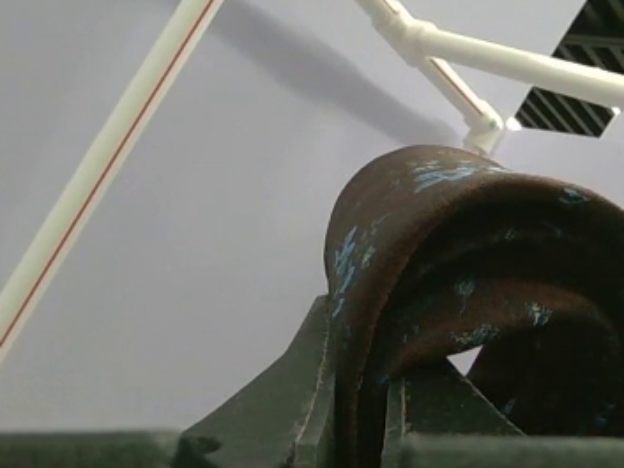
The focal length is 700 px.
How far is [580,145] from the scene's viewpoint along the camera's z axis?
0.724 m

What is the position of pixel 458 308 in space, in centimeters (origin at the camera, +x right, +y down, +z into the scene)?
(2.2, 1.1, 10.3)

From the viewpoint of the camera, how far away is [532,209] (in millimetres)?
102

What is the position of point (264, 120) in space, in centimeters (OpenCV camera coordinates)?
(-4.3, -10.7, 66.9)

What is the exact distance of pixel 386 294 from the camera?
0.325 feet

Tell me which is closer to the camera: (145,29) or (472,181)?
(472,181)

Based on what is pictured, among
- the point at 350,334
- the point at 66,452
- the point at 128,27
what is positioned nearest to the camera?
the point at 66,452

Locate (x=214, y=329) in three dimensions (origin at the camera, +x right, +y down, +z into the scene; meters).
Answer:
(-0.095, 0.095, 0.714)

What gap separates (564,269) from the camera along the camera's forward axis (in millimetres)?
106

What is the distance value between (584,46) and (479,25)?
6.501ft

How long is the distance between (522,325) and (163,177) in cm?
56.2

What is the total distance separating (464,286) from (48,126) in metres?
0.549

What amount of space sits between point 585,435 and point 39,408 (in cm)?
61.0

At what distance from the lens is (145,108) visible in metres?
0.527

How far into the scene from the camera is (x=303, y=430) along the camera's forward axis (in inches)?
3.18

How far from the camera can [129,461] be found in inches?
1.36

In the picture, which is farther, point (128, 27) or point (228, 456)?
point (128, 27)

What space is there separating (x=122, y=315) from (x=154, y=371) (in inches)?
2.82

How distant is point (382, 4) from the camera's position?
611 millimetres

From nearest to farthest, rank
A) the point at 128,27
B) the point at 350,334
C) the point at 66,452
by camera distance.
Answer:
the point at 66,452 < the point at 350,334 < the point at 128,27

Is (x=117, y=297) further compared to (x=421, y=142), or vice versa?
(x=421, y=142)

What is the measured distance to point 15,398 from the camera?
0.628 m

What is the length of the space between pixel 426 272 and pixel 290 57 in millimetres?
584
